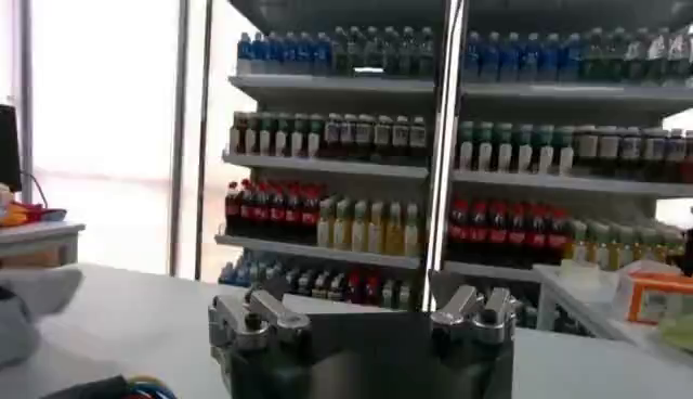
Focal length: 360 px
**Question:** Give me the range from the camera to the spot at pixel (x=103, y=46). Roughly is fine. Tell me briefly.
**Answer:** I'd say 8 ft.

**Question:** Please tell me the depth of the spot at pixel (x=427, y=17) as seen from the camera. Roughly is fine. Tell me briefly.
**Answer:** It's 5 ft away.

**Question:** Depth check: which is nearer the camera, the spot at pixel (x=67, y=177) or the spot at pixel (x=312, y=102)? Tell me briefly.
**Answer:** The spot at pixel (x=312, y=102) is closer to the camera.

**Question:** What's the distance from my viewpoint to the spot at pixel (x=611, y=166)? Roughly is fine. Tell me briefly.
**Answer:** Its depth is about 4 ft.

